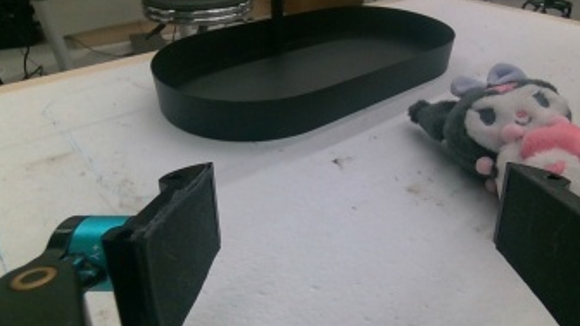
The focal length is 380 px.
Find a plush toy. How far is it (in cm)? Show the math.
Position in the image: (503, 125)
Edges: (488, 189), (560, 96)
Apparent span = √((560 - 488)² + (189 - 96)²) = 118 px
Real span ≈ 6.2 cm
Distance from the camera = focal length × real span / apparent span = 380 × 6.2 / 118 = 20.0 cm
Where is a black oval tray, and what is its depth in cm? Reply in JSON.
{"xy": [261, 80], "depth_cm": 33.4}
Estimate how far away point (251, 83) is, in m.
0.33
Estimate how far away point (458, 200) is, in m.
0.21
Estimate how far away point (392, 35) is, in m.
0.43
